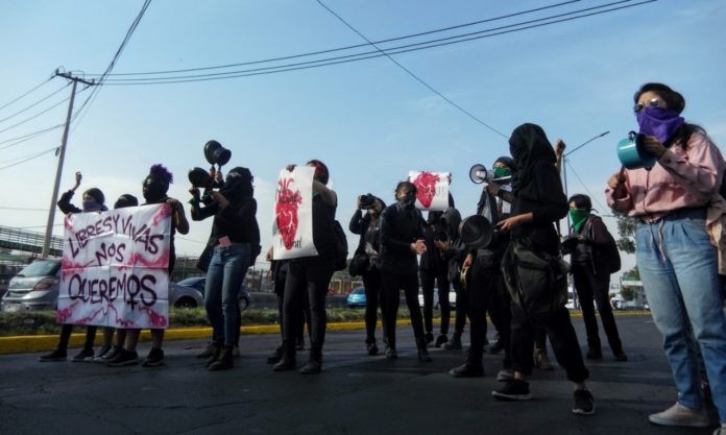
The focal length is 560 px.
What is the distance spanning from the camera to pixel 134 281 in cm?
597

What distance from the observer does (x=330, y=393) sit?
4.10m

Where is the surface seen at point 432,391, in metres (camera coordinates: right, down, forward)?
(0.51, 1.27, 4.13)

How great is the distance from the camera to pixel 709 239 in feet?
9.65

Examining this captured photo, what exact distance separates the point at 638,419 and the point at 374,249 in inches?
146

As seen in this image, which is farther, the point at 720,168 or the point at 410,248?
the point at 410,248

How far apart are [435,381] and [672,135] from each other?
2559 mm

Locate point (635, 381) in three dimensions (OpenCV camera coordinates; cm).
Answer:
(225, 135, 466)

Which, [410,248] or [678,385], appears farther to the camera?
[410,248]

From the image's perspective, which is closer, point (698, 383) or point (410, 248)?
point (698, 383)

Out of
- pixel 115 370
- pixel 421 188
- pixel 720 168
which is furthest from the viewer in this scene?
pixel 421 188

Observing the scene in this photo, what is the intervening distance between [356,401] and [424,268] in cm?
391

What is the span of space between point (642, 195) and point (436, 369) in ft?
8.69

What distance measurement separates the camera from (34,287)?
36.2 ft

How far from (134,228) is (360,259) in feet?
8.44

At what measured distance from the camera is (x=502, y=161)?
4660 millimetres

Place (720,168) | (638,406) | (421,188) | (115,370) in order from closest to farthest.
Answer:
1. (720,168)
2. (638,406)
3. (115,370)
4. (421,188)

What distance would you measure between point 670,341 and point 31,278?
1155cm

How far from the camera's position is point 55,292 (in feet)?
36.4

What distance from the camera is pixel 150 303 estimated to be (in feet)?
19.0

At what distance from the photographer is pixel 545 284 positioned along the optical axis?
3.48m

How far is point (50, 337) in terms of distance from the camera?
776 cm

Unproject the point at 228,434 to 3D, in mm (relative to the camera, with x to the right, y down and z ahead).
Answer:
(-728, 1178, 3068)
